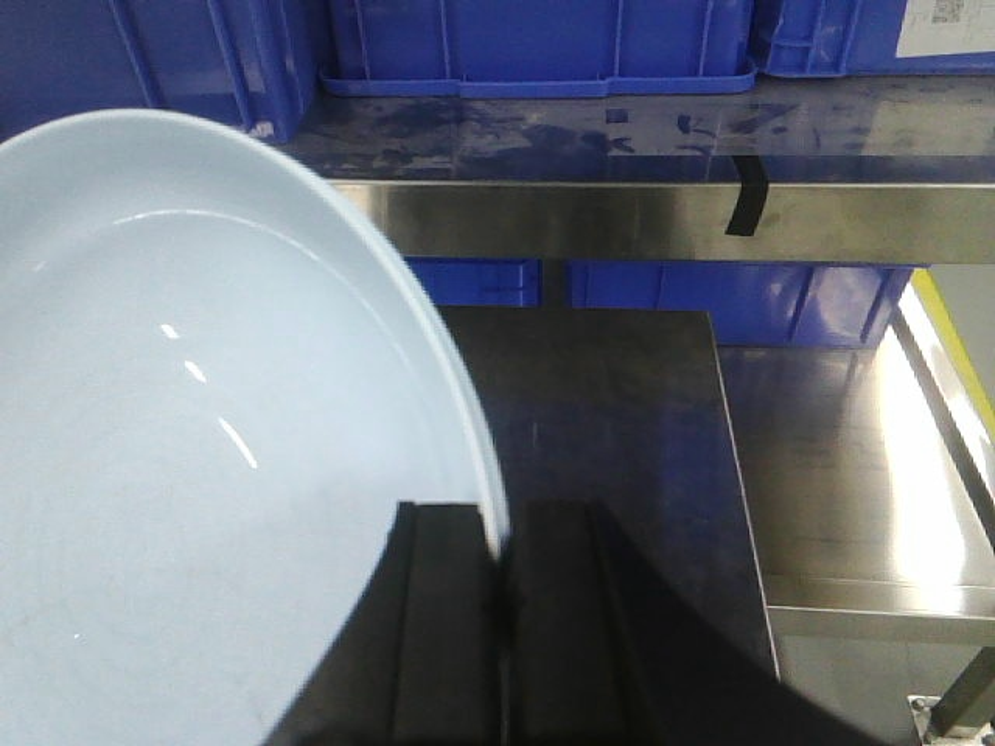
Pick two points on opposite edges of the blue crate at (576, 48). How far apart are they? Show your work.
Physical size ≈ 32.7 cm
Edges: (336, 48), (745, 48)
Size in pixels = 745 - 336 = 409 px
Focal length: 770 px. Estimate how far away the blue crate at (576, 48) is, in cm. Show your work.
Depth = focal length · physical size / size in pixels = 770 · 32.7 / 409 = 61.6 cm
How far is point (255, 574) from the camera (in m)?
0.17
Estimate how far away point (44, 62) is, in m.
0.52
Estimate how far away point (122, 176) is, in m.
0.16
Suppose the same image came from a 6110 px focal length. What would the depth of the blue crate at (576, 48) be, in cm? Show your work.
Depth = focal length · physical size / size in pixels = 6110 · 32.7 / 409 = 488.5 cm
